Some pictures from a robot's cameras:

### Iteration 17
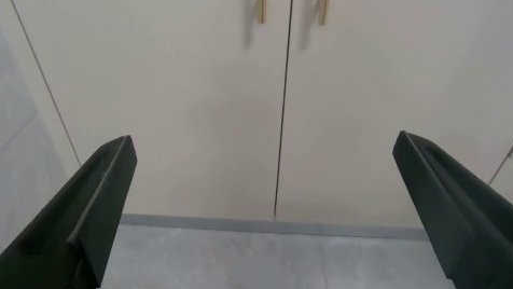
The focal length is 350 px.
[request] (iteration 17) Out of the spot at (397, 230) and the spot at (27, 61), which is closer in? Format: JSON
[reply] {"answer": "spot at (27, 61)"}

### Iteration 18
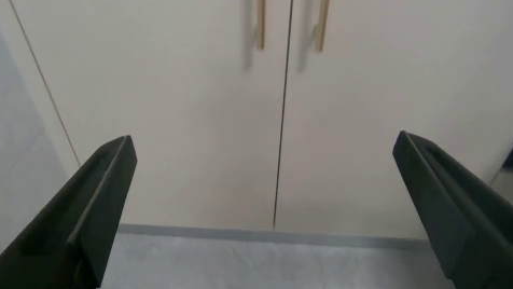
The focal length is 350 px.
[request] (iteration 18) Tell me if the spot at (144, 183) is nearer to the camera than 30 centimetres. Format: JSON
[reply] {"answer": false}
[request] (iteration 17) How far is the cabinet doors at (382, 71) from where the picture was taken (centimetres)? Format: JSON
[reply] {"answer_cm": 54.4}
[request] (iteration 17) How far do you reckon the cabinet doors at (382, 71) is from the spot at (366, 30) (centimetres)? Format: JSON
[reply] {"answer_cm": 7.3}
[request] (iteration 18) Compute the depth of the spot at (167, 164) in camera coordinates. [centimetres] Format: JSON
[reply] {"answer_cm": 65.6}
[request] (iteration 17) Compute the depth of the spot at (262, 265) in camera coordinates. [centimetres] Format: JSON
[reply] {"answer_cm": 79.6}
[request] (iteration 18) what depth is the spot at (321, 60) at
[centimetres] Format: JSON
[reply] {"answer_cm": 52.9}
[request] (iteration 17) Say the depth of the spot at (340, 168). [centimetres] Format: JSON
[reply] {"answer_cm": 66.9}
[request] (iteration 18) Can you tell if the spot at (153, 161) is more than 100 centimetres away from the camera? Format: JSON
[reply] {"answer": false}
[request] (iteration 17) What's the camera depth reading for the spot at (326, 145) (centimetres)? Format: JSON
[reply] {"answer_cm": 63.5}
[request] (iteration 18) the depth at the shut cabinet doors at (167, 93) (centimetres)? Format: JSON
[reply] {"answer_cm": 55.8}
